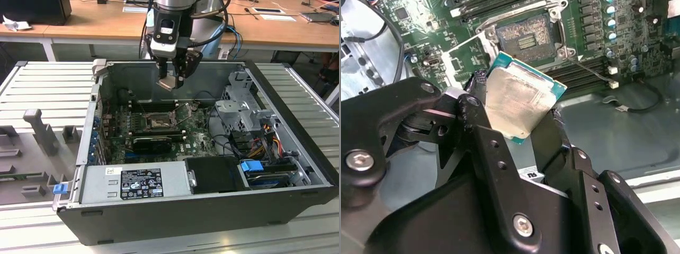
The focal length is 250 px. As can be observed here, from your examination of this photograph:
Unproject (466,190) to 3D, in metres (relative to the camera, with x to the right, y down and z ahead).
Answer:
(-0.013, 0.018, 0.072)

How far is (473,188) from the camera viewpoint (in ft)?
0.242

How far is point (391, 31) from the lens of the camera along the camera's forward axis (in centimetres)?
26.2

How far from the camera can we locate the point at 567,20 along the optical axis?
270 mm

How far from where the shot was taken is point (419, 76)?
0.988 ft

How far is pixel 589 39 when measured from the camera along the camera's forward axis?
277 mm

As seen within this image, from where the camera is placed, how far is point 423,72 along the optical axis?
30.2 centimetres

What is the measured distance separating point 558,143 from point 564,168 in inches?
0.74

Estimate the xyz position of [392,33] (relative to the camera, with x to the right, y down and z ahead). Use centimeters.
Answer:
(-12.9, -10.3, 26.3)

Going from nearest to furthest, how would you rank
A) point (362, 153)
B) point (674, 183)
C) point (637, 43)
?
1. point (362, 153)
2. point (674, 183)
3. point (637, 43)

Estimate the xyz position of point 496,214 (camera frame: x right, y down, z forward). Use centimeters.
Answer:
(-0.3, 2.2, 6.3)

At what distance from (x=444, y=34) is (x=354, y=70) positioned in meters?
0.103

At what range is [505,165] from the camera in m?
0.081

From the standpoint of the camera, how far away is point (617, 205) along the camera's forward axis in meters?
0.104

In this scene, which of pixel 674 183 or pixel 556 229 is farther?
pixel 674 183

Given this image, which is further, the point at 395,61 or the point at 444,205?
the point at 395,61

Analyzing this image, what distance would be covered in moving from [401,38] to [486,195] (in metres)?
0.255

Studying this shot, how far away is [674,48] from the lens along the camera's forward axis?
0.882 ft

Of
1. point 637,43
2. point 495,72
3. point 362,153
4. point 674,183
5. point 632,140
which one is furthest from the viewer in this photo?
point 637,43

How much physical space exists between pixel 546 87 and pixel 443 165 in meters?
0.073

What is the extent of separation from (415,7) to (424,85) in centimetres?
20.1

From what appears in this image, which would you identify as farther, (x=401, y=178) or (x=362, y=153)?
(x=401, y=178)
